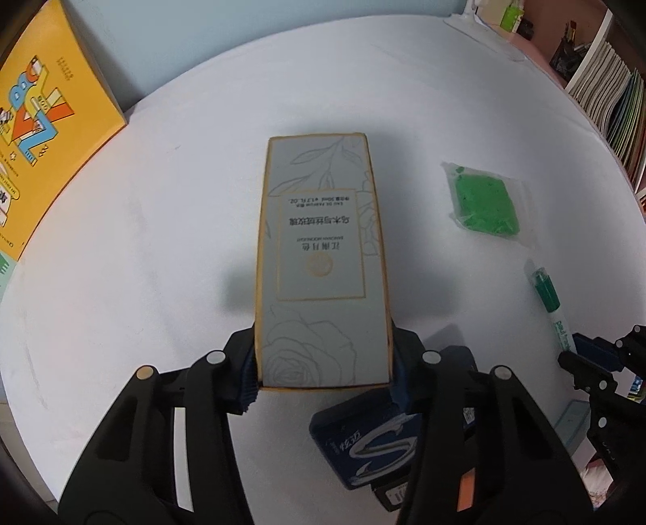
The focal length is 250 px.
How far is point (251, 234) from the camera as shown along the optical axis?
150 millimetres

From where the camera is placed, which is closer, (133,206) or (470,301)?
(470,301)

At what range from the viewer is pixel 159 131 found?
188 millimetres

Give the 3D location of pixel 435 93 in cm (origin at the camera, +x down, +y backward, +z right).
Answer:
(-15.6, -18.6, 10.9)

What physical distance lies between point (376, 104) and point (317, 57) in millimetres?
103

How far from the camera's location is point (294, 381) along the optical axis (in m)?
0.078

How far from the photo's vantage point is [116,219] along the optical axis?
161 mm

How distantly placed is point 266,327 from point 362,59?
0.272m

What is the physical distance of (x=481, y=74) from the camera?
0.202 metres

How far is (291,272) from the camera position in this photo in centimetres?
8.9

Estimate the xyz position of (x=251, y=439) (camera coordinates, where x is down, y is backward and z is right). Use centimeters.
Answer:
(11.2, -11.3, -4.3)

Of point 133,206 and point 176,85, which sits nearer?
point 133,206

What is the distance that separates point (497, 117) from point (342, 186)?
0.217 meters

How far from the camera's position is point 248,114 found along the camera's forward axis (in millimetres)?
183

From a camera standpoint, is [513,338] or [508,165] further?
[508,165]

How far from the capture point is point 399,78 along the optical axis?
0.193 meters

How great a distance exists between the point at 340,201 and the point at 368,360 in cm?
6.1
